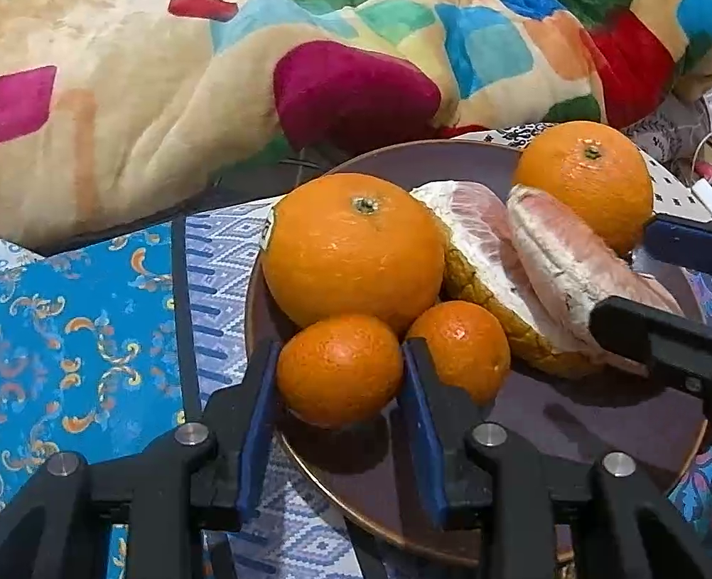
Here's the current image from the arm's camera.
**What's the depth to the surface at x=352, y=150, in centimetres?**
37.1 cm

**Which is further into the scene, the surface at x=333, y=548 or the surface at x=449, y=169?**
the surface at x=449, y=169

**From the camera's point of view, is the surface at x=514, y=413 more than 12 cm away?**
yes

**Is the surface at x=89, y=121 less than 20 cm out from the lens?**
no

